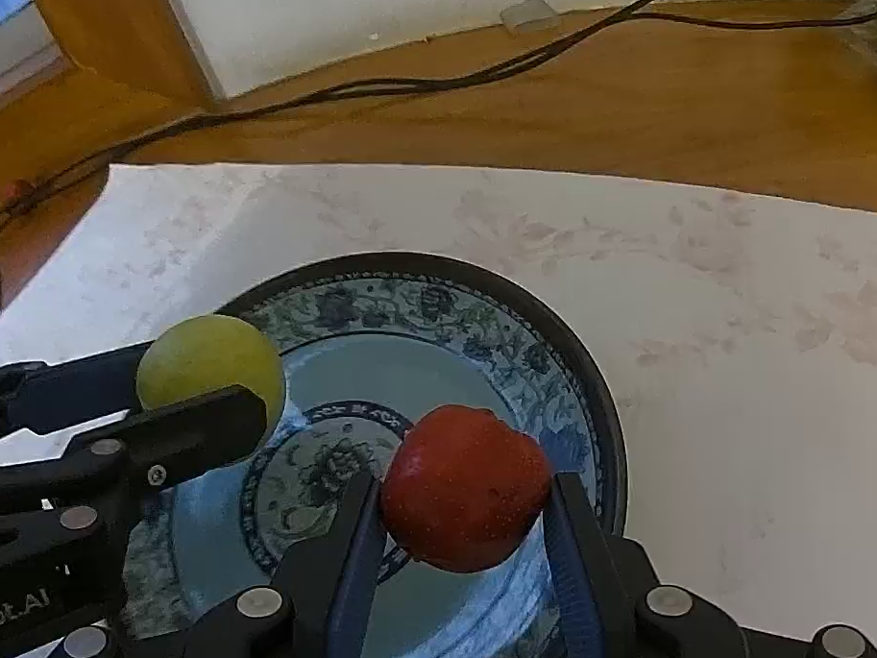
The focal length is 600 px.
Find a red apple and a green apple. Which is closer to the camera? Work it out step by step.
Red apple: pixel (464, 485), depth: about 10.4 cm
Green apple: pixel (211, 366), depth: about 15.0 cm
Comparison: 10.4 < 15.0
Answer: red apple
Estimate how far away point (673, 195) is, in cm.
23.8
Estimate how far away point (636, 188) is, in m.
0.245
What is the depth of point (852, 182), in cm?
23.1
